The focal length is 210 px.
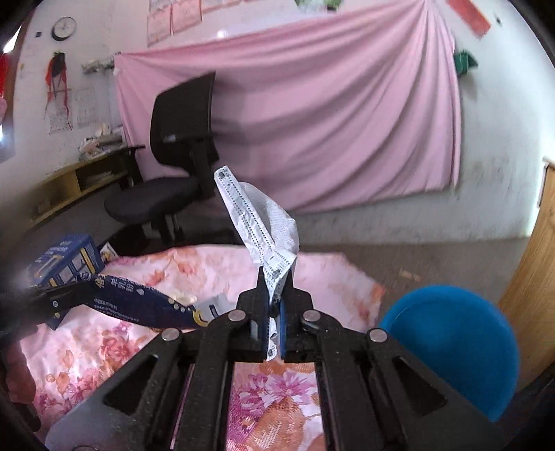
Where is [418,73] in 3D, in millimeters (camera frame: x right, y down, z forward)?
(684, -694, 645)

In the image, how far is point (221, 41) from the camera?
742 mm

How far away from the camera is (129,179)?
104.4 cm

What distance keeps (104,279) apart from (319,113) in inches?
38.15

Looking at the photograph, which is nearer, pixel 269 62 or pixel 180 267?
pixel 180 267

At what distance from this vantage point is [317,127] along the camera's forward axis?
893mm

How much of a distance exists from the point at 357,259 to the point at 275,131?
0.770m

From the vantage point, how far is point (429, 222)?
1016mm

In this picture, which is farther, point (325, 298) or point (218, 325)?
point (325, 298)

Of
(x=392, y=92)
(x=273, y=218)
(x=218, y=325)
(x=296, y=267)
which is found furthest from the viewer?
(x=392, y=92)

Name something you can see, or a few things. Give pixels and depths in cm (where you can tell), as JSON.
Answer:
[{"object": "dark blue packet", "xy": [138, 301], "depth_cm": 13.9}, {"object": "bucket", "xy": [461, 347]}]

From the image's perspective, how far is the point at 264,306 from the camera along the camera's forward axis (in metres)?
0.091

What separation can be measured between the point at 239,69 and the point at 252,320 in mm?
1053

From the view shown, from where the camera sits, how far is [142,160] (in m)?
1.006

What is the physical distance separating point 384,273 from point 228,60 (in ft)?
4.222

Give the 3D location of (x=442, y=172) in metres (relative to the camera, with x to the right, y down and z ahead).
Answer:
(0.858, -0.243, 0.808)

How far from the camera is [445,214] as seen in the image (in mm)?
971

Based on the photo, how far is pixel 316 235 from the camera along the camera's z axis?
3.926 ft
